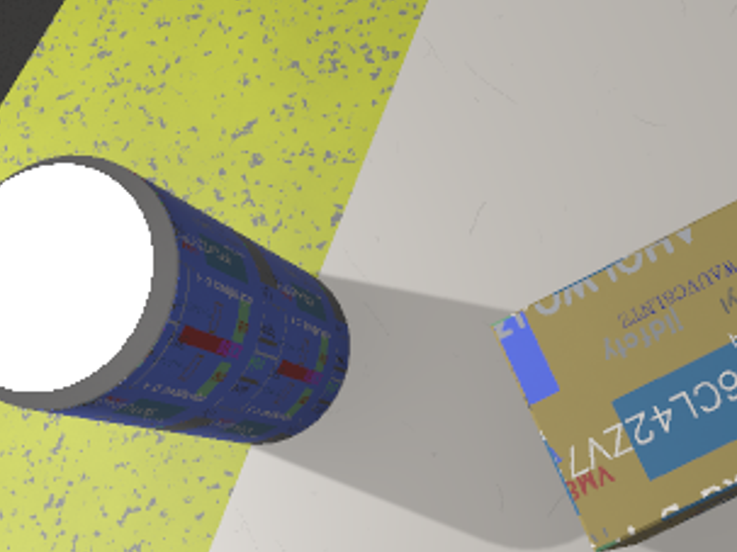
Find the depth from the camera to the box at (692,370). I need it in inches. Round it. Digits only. 9
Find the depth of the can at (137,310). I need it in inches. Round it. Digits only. 10
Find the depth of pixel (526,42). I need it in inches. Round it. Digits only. 15
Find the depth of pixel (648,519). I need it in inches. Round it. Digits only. 9
